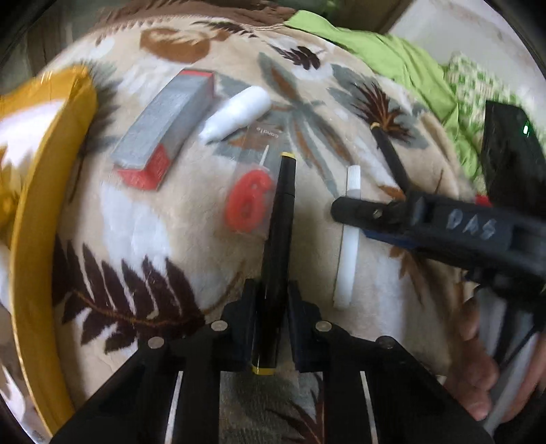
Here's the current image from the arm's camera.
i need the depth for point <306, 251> 14.0 centimetres.
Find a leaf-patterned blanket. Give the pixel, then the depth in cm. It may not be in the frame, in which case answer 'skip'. <137, 260>, 9.9 centimetres
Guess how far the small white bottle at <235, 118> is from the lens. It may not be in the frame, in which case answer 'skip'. 13.3 centimetres.
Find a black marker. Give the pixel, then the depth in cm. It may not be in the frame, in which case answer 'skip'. <278, 246>, 12.3 centimetres
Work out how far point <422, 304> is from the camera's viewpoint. 16.8 centimetres.
